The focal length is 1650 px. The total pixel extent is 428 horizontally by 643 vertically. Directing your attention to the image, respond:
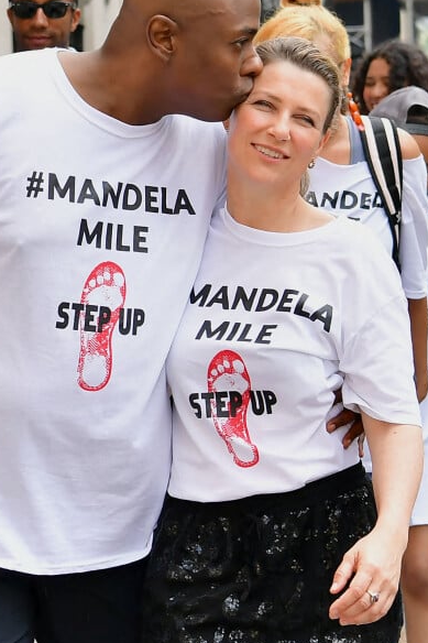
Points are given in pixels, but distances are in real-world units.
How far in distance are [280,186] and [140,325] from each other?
1.26 feet

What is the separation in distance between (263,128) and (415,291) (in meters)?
1.11

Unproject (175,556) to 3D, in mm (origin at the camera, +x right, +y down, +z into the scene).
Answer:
(-75, 459, 3210)

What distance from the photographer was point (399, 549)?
3041 mm

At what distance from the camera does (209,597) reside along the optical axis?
3.18 m

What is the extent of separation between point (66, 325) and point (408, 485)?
718mm

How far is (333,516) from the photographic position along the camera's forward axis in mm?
3247

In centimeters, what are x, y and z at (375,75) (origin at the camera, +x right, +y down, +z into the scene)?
(62, -94, 631)

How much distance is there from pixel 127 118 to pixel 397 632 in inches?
46.7

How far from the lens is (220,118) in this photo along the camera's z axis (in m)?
3.20

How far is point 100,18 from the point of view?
1295cm

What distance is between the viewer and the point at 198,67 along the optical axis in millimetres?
3118

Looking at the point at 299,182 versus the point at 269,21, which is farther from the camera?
the point at 269,21

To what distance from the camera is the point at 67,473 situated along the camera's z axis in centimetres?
319

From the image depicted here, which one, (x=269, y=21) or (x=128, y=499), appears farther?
(x=269, y=21)

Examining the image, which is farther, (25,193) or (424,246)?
(424,246)

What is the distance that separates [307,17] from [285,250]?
2.99 ft

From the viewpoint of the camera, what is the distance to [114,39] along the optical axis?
320 centimetres

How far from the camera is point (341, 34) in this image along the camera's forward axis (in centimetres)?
401

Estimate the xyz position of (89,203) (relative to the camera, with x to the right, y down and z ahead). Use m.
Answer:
(-0.24, -0.23, 3.14)

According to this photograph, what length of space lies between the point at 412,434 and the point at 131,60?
0.90 meters
